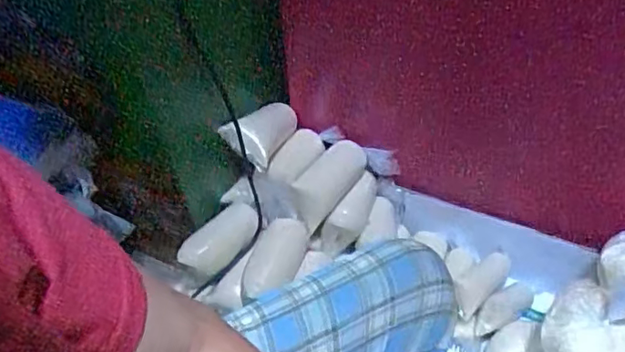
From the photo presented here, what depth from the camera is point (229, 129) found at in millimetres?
804

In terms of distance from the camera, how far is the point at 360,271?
0.519 meters

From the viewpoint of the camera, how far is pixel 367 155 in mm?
864

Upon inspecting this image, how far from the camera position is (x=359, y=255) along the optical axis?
53.6cm

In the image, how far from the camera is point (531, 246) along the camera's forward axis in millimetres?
884

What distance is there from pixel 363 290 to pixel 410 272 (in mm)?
48

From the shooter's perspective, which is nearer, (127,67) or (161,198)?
(127,67)

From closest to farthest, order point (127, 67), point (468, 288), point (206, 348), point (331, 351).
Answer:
point (206, 348) < point (331, 351) < point (127, 67) < point (468, 288)

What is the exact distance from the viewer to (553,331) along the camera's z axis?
67.9 cm

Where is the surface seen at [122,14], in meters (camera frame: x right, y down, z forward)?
(-0.232, -0.197, 0.688)

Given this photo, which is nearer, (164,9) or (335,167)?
(164,9)

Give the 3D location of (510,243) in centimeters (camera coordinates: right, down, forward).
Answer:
(31.8, 10.7, 90.5)

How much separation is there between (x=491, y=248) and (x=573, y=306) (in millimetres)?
252

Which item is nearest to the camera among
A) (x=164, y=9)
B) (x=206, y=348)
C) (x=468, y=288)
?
(x=206, y=348)

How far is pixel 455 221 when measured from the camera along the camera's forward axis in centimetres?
91.9

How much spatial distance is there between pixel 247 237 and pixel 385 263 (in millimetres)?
374

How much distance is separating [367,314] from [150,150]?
0.482m

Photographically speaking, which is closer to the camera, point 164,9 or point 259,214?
point 164,9

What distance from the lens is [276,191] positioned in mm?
851

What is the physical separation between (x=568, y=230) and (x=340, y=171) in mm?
356

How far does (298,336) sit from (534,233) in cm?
51.8

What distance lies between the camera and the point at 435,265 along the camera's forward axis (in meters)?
0.529

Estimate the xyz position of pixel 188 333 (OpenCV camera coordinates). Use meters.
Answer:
(-0.073, 0.093, 0.333)
